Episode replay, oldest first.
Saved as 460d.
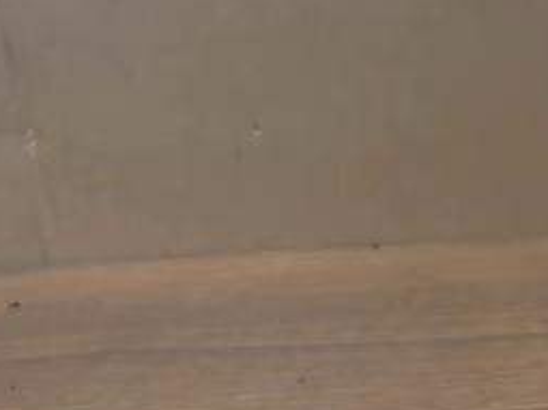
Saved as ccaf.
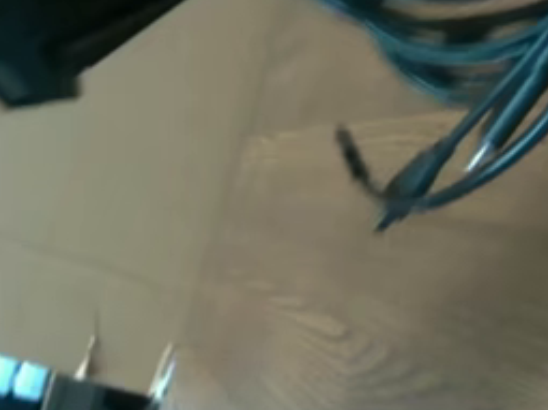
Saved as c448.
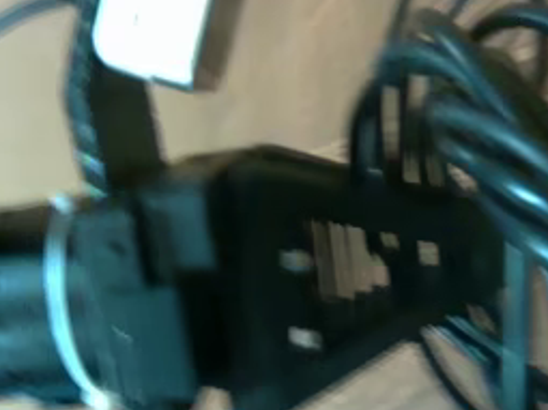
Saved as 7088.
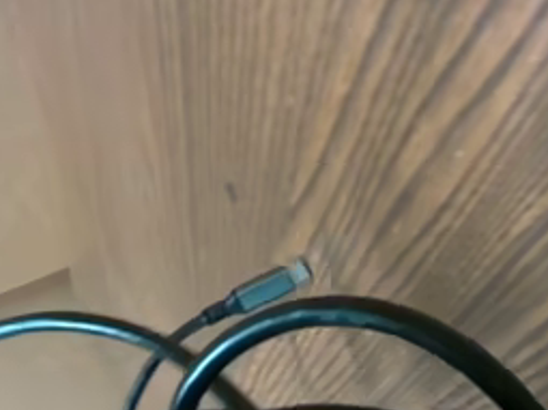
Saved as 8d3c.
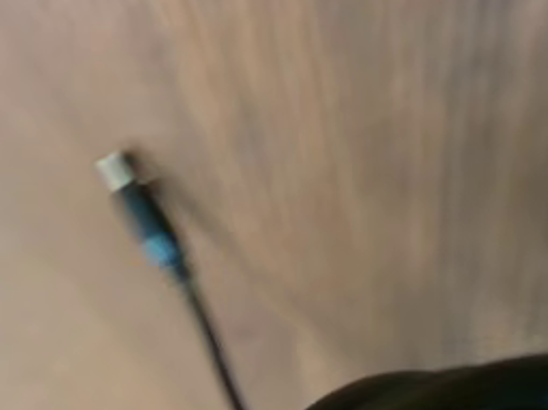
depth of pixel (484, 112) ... 10.9 centimeters
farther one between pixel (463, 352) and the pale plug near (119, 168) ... the pale plug near (119, 168)
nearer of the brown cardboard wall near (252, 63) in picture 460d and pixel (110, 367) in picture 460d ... pixel (110, 367) in picture 460d
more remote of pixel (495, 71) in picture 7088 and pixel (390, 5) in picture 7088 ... pixel (390, 5) in picture 7088
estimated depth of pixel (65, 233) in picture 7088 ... 85.2 centimeters
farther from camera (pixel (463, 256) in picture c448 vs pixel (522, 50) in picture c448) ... pixel (522, 50) in picture c448
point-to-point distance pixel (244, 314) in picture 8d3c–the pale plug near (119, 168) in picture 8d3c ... 8.7 centimeters
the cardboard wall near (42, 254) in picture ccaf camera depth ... 85.7 centimeters
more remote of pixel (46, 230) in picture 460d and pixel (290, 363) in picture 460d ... pixel (46, 230) in picture 460d
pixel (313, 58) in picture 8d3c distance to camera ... 13.1 centimeters
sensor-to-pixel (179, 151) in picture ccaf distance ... 91.2 centimeters
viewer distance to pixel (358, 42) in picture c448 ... 50.2 centimeters
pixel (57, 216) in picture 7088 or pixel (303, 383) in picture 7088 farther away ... pixel (57, 216) in picture 7088
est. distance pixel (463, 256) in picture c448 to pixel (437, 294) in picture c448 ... 1.2 centimeters
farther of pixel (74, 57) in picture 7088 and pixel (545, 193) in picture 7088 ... pixel (74, 57) in picture 7088
